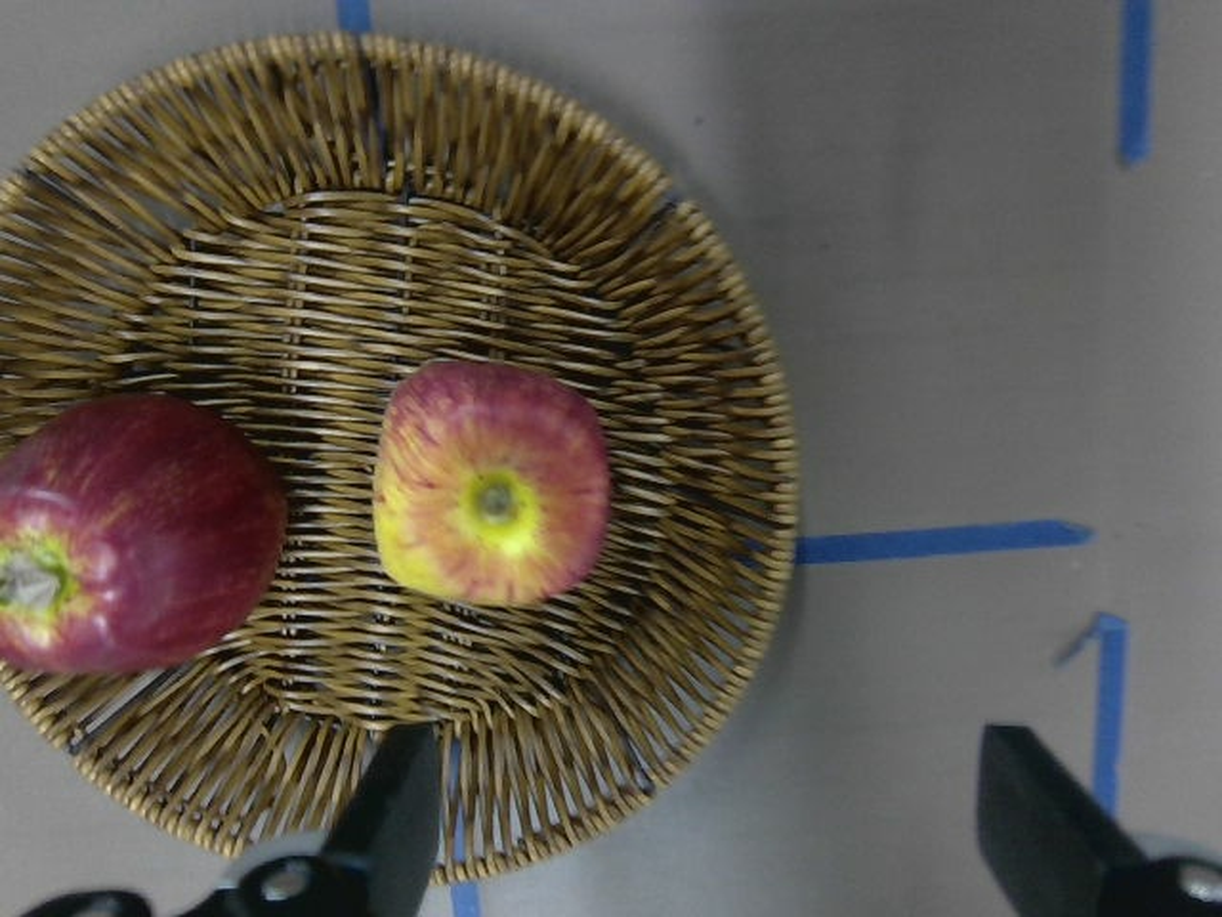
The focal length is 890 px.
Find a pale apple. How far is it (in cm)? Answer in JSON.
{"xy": [489, 478], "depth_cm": 22.2}
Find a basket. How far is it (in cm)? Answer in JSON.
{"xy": [273, 224], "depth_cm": 27.0}
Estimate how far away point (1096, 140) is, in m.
0.276
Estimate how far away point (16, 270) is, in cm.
24.5
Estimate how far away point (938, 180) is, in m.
0.277
